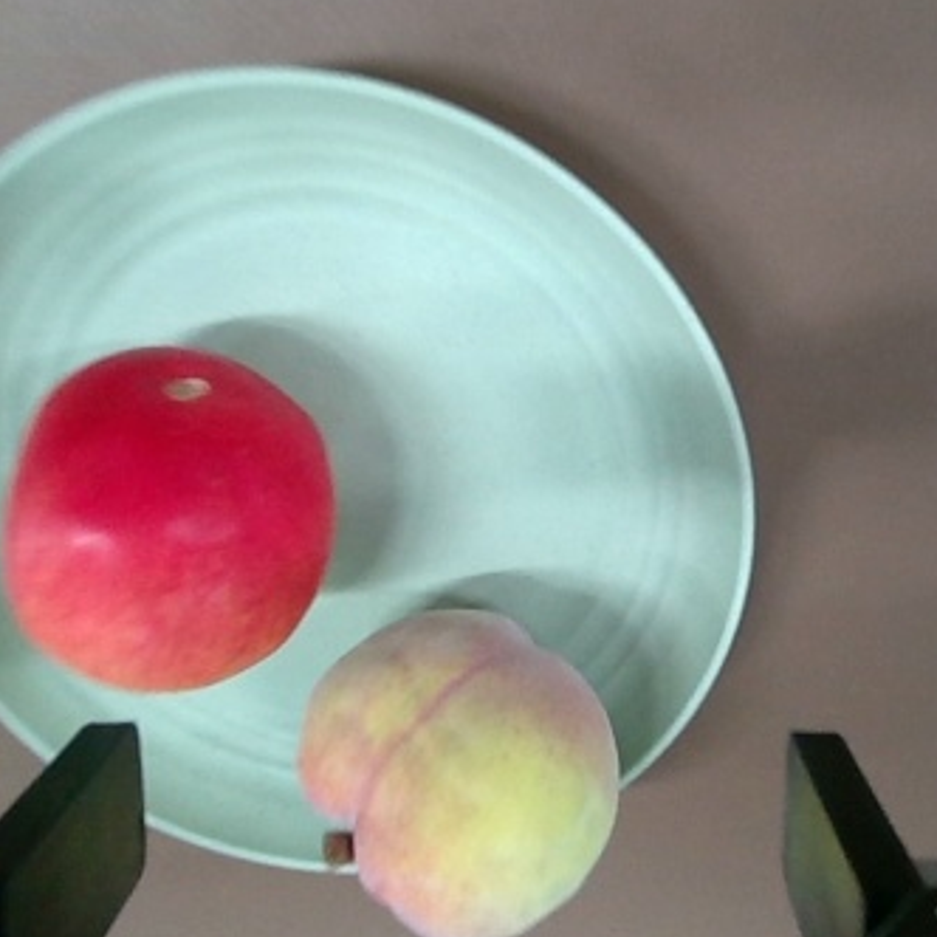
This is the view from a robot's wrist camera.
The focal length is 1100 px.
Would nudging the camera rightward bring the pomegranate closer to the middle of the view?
no

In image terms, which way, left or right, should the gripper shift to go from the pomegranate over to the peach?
right

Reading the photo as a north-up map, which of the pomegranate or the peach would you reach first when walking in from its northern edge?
the pomegranate

